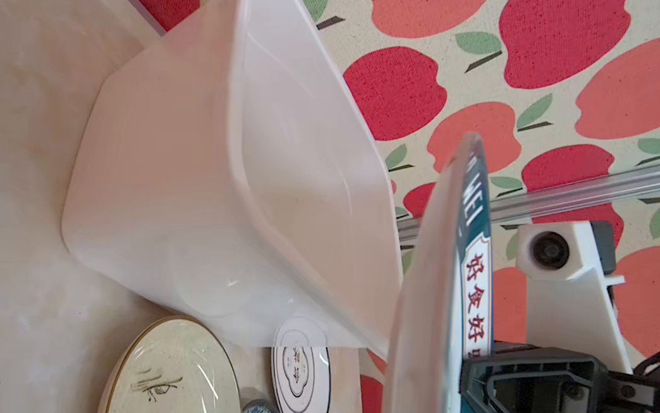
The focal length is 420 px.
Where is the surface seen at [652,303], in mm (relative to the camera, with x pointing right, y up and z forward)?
(489, -148, 812)

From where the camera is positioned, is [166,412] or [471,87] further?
[471,87]

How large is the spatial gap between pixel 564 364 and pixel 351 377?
2.005 feet

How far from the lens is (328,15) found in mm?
545

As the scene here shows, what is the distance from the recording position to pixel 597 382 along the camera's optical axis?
0.232 meters

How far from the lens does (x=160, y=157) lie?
0.250 m

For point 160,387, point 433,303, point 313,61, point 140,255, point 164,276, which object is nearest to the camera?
point 433,303

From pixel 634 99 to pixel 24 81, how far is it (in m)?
0.797

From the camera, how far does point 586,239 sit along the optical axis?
0.251 meters

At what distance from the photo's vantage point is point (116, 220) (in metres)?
0.260

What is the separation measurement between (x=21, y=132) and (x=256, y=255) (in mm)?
199

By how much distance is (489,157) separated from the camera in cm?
83.2

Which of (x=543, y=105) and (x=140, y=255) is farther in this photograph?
(x=543, y=105)

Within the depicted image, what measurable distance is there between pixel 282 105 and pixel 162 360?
0.264 metres

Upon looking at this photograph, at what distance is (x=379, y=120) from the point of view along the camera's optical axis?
0.720 m

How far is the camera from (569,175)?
0.891 metres

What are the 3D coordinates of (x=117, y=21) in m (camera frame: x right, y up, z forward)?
(-0.215, 0.176, 0.401)

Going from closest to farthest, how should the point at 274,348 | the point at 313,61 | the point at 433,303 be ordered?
the point at 433,303 → the point at 313,61 → the point at 274,348

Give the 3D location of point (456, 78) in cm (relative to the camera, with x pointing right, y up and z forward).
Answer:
(16.5, 16.6, 66.8)

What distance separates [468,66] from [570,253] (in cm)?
45.4

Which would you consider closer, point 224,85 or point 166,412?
point 224,85

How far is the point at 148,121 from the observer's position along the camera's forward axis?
27.8 cm

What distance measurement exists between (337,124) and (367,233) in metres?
0.128
